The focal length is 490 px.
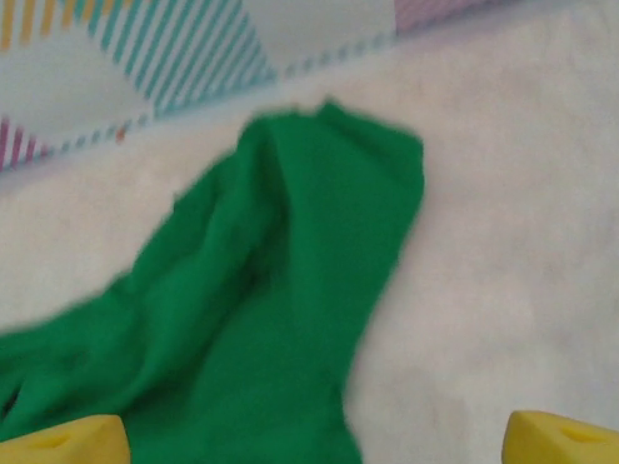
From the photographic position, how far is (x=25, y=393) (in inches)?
10.22

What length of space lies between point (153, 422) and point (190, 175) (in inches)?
5.94

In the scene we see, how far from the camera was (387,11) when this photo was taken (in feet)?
1.039

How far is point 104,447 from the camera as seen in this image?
0.083 m

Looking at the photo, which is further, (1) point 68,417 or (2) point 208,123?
(2) point 208,123

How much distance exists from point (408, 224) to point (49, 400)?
8.36 inches

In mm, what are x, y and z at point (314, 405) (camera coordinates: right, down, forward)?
(3, 88, 246)

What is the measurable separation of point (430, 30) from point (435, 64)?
0.037 meters

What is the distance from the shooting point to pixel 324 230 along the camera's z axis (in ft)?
0.835

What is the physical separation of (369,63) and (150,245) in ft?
0.595

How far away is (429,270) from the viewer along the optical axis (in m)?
0.271

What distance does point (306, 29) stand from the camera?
12.35 inches

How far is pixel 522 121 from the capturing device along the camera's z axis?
0.288m

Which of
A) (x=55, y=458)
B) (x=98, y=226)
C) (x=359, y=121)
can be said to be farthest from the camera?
(x=98, y=226)

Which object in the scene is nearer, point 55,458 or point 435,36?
point 55,458

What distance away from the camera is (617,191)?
10.46 inches

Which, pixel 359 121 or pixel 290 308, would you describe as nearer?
pixel 290 308

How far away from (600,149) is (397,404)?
0.591ft

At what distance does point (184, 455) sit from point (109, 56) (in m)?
0.231

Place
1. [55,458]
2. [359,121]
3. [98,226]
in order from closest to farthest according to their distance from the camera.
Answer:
[55,458]
[359,121]
[98,226]

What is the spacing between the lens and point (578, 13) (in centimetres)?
30.2

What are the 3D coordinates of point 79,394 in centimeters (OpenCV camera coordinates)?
(-12.3, 8.7, 25.7)

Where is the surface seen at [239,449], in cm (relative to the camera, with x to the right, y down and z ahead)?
(-3.5, 11.0, 24.3)
